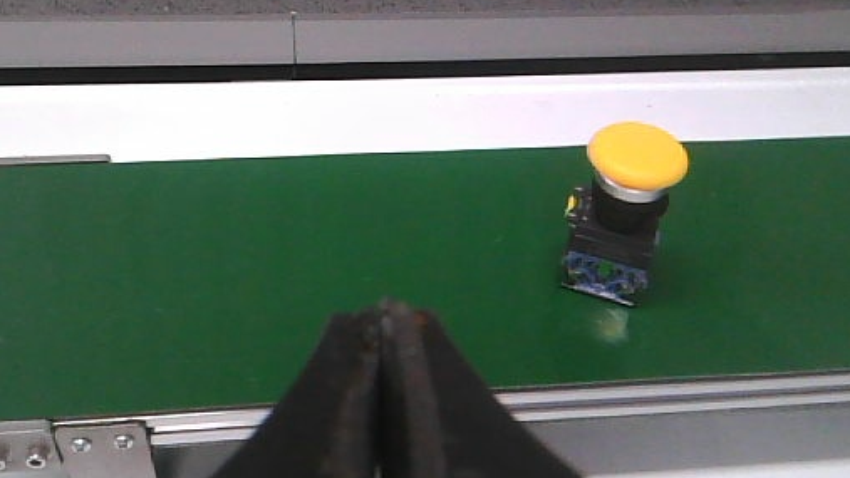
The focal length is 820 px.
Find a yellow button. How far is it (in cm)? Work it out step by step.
Pixel: (636, 155)
Edge pixels: (589, 143), (686, 168)
Span in the image = sqrt((686 - 589)**2 + (168 - 143)**2) = 100 px
Physical span ~ 3.8 cm
Depth = focal length * physical span / span in the image = 820 * 3.8 / 100 = 31.2 cm
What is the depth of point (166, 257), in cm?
37.5
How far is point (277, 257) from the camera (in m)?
0.377
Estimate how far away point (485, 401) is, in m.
0.089
